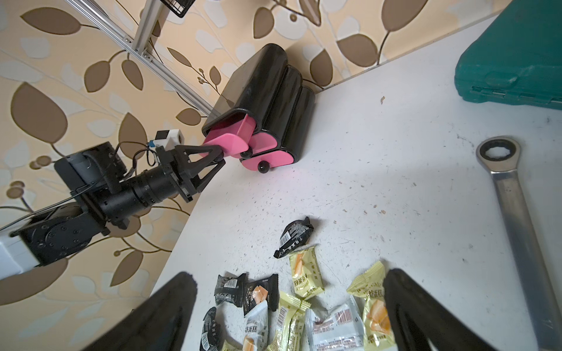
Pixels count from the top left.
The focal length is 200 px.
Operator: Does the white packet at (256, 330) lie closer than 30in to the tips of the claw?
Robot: yep
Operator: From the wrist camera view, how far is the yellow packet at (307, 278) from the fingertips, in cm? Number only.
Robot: 22.2
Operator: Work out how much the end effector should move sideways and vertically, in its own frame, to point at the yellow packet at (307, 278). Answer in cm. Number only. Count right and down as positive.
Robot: [3.2, 17.4]
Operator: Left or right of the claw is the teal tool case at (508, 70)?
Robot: right
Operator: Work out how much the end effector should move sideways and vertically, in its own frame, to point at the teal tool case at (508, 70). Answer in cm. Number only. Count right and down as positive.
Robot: [24.3, -8.6]
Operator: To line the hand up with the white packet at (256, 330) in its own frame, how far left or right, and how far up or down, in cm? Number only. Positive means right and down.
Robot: [-4.4, 24.7]
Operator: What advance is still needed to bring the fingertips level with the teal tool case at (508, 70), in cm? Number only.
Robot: 17.9
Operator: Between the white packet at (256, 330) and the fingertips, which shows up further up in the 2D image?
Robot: the fingertips
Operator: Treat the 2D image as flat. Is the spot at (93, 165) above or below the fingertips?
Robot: above
